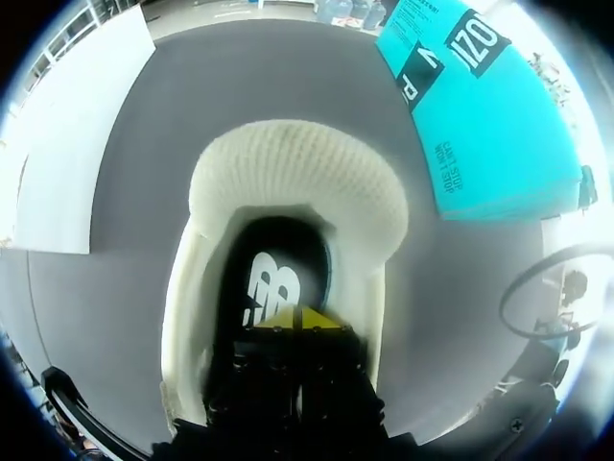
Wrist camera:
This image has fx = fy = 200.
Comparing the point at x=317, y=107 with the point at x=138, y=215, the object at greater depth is the point at x=317, y=107.
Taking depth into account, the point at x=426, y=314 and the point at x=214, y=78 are 0.32 metres apart.
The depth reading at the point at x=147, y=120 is 0.13 metres.
